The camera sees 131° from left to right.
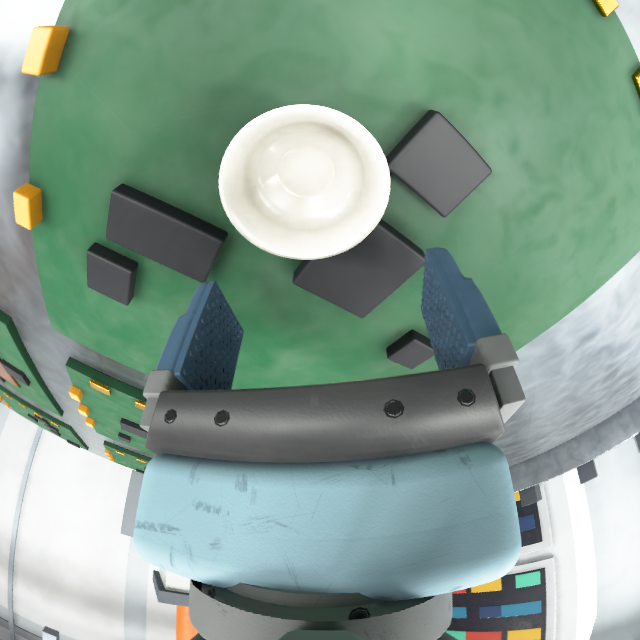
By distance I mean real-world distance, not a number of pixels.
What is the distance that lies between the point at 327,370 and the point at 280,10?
259mm

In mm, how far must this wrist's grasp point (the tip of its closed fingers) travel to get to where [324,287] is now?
34

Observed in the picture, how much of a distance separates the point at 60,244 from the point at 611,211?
41.3 centimetres

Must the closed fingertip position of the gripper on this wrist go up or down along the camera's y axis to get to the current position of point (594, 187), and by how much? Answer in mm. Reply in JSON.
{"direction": "up", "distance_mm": 75}

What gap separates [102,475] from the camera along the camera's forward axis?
5.558ft

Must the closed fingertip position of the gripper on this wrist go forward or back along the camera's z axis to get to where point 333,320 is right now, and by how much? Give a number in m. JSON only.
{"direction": "forward", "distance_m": 0.072}

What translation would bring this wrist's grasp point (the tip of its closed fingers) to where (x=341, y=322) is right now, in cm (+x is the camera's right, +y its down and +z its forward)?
(1.4, 1.4, 7.4)

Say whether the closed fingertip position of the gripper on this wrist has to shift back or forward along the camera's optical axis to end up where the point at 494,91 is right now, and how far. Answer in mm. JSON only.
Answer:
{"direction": "back", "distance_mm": 48}

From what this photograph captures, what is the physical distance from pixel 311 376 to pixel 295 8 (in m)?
0.27

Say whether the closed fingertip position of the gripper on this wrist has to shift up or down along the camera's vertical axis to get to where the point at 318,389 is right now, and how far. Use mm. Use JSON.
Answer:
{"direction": "down", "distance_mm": 29}

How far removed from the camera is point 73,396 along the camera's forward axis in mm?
324

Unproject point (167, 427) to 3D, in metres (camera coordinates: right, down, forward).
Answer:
(-0.043, 0.030, 0.067)

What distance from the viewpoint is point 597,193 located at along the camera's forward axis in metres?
0.11

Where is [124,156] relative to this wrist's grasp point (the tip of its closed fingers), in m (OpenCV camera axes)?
(-0.107, -0.077, -0.024)

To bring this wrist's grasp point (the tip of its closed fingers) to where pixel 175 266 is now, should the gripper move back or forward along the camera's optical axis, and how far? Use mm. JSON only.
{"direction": "forward", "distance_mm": 20}

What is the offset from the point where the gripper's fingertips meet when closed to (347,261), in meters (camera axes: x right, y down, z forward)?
(0.014, -0.020, 0.019)

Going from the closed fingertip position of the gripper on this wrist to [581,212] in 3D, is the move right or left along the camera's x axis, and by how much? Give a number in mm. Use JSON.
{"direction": "right", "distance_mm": 176}

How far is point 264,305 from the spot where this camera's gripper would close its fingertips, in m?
0.07

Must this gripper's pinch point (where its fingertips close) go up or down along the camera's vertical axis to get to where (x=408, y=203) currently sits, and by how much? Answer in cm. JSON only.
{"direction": "up", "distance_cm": 5.0}

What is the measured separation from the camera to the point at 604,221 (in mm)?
120
